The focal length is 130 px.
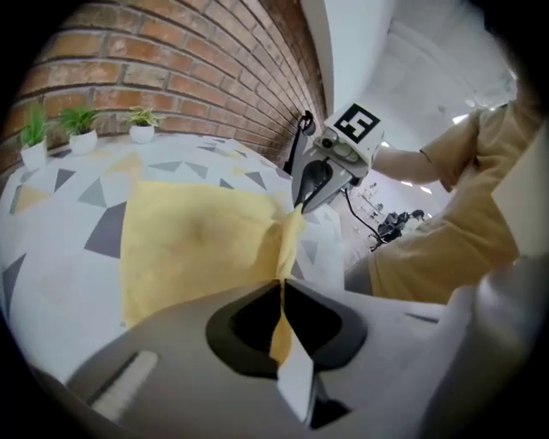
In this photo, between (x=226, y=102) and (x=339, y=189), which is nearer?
(x=339, y=189)

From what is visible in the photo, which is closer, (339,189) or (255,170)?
(339,189)

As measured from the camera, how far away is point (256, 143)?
0.74 metres

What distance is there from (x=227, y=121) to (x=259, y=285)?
23.98 inches

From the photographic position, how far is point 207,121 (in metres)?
0.37

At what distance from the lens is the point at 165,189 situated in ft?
0.52

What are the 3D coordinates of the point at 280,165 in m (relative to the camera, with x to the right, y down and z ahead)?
(0.057, -0.585, 1.356)

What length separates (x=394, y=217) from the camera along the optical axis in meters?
2.68

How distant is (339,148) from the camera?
0.17 m

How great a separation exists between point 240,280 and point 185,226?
9.4 centimetres

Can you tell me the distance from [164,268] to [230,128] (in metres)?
0.60

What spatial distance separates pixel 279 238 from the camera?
211 millimetres

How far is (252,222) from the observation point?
0.692 ft

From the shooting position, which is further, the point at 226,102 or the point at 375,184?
the point at 375,184

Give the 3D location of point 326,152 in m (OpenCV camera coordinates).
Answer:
(0.084, -0.110, 0.192)

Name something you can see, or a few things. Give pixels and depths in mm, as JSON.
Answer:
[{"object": "yellow towel", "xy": [198, 240], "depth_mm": 139}]

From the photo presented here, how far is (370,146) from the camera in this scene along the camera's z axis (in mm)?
137

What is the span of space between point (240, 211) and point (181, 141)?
1.012 ft
